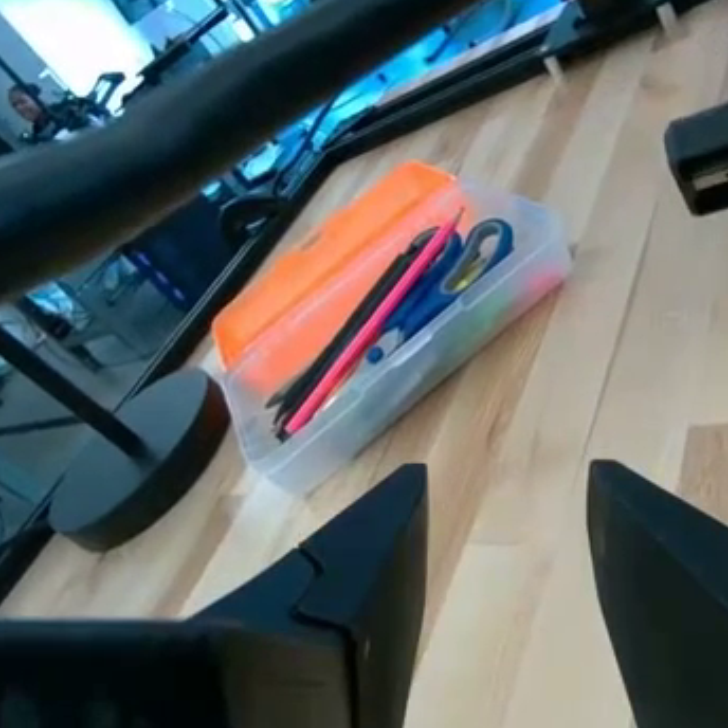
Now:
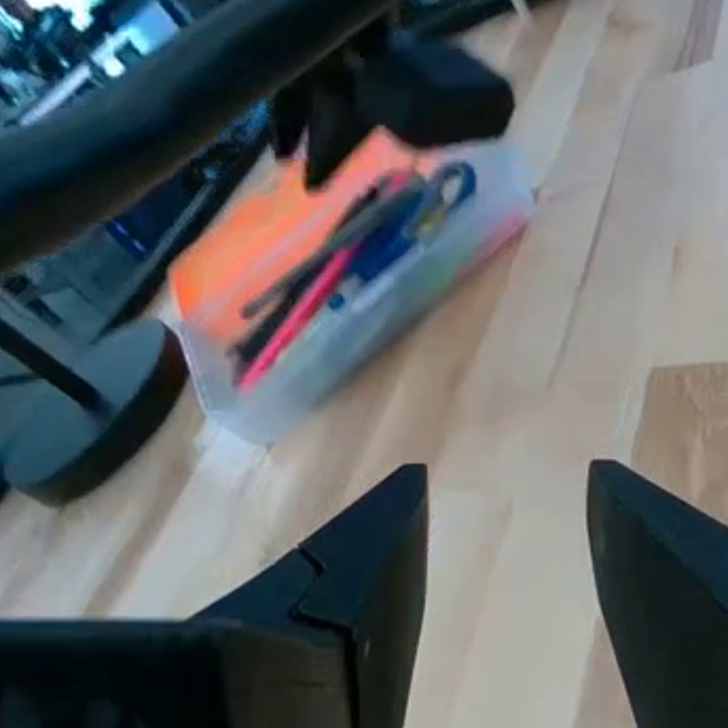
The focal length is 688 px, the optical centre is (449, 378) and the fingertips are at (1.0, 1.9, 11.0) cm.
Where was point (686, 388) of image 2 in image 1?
[725, 447]
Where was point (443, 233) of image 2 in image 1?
[480, 289]
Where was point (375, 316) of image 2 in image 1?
[414, 369]
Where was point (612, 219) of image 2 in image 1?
[648, 276]
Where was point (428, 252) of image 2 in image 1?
[466, 308]
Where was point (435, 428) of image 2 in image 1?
[472, 482]
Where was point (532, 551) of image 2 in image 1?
[571, 607]
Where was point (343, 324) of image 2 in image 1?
[382, 377]
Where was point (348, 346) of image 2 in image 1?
[386, 398]
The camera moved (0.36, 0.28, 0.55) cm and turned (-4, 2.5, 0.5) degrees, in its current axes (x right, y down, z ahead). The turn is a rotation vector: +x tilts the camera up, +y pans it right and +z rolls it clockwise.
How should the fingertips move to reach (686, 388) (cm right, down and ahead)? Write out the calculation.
Same point in image 1: (725, 447)
Lens distortion: small
Without the rotation = (725, 447) rotated by (4, -2.5, -0.5) degrees = (690, 396)
Shift in y = 396 - 388 = 8 px, too small to triangulate
Depth by eye ~ 25.6 cm
Right of the camera = (x - centre x) * depth / focal length = (686 - 449) * 25.6 / 688 = 8.8 cm
Down from the camera = (y - centre y) * depth / focal length = (388 - 378) * 25.6 / 688 = 0.4 cm
Offset = (right, down, depth) - fingertips = (8.8, 0.4, 25.6) - (1.0, 1.9, 11.0) = (7.8, -1.5, 14.6) cm
Would closing now pinch that exact spot? no
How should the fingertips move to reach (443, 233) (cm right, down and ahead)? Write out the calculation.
Same point in image 1: (480, 289)
Lens distortion: small
Without the rotation = (480, 289) rotated by (4, -2.5, -0.5) degrees = (449, 240)
Shift in y = 240 - 233 = 7 px, too small to triangulate
Depth by eye ~ 35.5 cm
Right of the camera = (x - centre x) * depth / focal length = (443 - 449) * 35.5 / 688 = -0.3 cm
Down from the camera = (y - centre y) * depth / focal length = (233 - 378) * 35.5 / 688 = -7.5 cm
Offset = (right, down, depth) - fingertips = (-0.3, -7.5, 35.5) - (1.0, 1.9, 11.0) = (-1.3, -9.4, 24.5) cm
Would closing now pinch that exact spot? no
